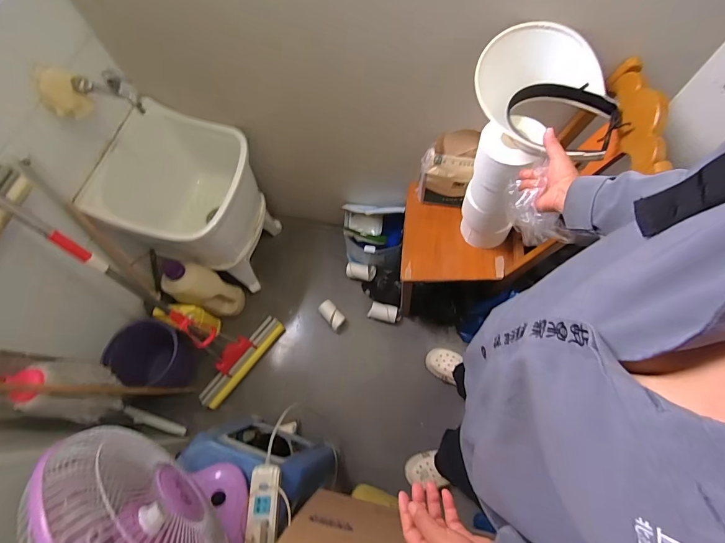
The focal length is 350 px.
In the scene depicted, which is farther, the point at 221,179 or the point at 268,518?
the point at 221,179

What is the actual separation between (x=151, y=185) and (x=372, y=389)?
1031 millimetres

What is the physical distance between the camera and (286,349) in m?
1.358

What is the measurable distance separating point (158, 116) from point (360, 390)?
44.55 inches

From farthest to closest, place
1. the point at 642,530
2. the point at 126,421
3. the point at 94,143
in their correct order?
the point at 126,421, the point at 94,143, the point at 642,530

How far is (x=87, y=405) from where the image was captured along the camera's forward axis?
923mm

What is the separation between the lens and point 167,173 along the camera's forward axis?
1131 mm

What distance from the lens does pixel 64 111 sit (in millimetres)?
803

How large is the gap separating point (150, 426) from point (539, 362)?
1.311m

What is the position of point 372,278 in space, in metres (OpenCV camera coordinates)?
(0.039, 0.029, 1.424)

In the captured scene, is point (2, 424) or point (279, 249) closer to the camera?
point (2, 424)

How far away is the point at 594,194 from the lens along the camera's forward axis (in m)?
0.499

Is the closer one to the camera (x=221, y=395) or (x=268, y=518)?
(x=268, y=518)

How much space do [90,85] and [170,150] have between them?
1.011 feet

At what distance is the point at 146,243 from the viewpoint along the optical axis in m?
1.187

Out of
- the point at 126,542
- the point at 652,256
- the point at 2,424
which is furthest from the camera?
the point at 2,424

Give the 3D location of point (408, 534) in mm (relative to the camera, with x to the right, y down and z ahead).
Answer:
(56, 322, 432)

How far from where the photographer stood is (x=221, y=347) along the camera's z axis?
48.45 inches

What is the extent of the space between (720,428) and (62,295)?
1323mm

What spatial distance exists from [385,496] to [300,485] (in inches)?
14.24

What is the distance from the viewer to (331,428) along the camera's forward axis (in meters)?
1.269

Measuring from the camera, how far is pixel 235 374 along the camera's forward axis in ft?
4.217

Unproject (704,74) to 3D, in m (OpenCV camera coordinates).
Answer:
(0.621, -0.359, 0.641)
